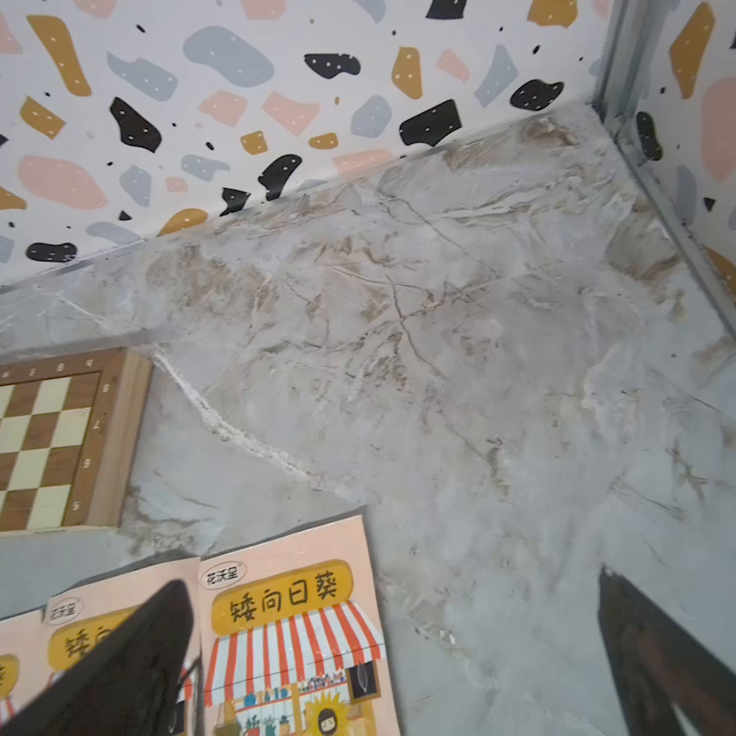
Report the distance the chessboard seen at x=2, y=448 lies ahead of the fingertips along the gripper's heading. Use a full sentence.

Moving straight along its axis, the tool tip reaches the level of the chessboard seen at x=2, y=448 after 6.9 inches.

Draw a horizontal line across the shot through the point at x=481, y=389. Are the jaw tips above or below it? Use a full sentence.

The jaw tips appear below the point at x=481, y=389 in the shot.

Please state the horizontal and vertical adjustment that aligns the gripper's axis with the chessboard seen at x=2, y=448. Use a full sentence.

The alignment correction needed for the chessboard seen at x=2, y=448 in the gripper's frame is 11.3 inches left and 3.7 inches down.

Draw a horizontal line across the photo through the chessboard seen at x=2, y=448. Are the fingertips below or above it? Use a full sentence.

In the photo, the fingertips are below the chessboard seen at x=2, y=448.

